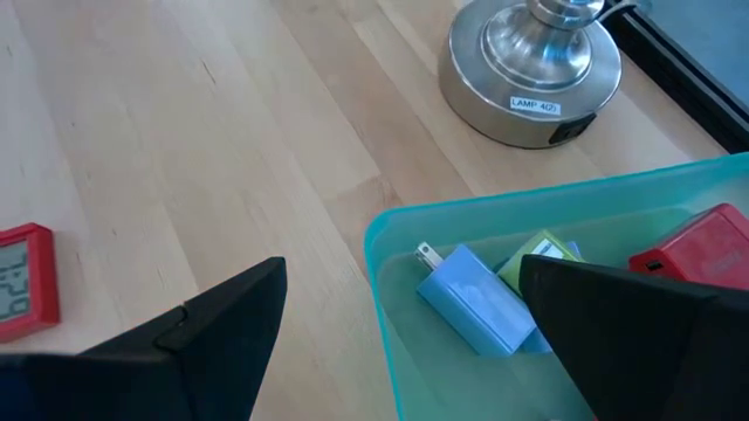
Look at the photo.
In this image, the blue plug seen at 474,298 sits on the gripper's right.
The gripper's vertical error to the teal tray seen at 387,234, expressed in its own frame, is 0.031 meters down.
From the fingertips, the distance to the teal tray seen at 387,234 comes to 0.101 meters.
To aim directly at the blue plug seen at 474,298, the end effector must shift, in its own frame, down.
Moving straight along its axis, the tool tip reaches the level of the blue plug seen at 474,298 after 0.069 meters.
